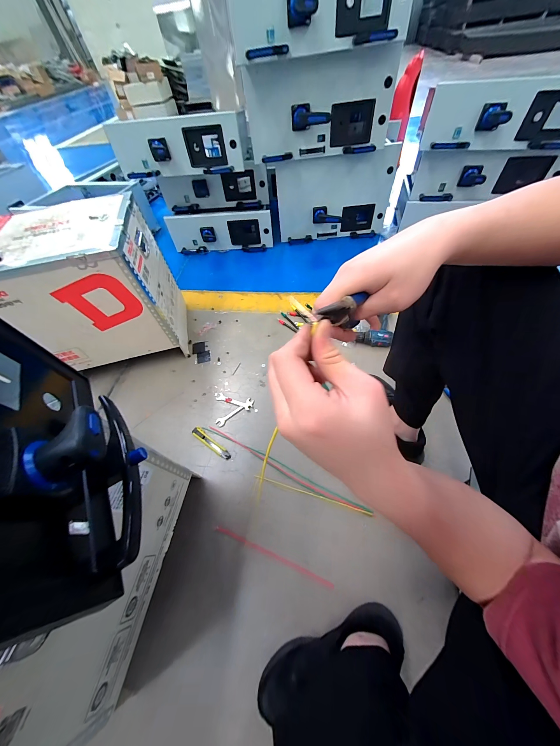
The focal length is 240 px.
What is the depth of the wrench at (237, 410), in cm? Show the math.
Opposite edges: (217, 400), (253, 400)
Real span across the view ≈ 12.8 cm
Apparent span = 253 - 217 = 36 px
Depth = focal length · real span / apparent span = 240 · 12.8 / 36 = 85.3 cm
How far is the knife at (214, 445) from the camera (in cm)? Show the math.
Opposite edges: (193, 428), (230, 459)
Real span across the view ≈ 15.4 cm
Apparent span = √((230 - 193)² + (459 - 428)²) = 48 px
Depth = focal length · real span / apparent span = 240 · 15.4 / 48 = 77.0 cm
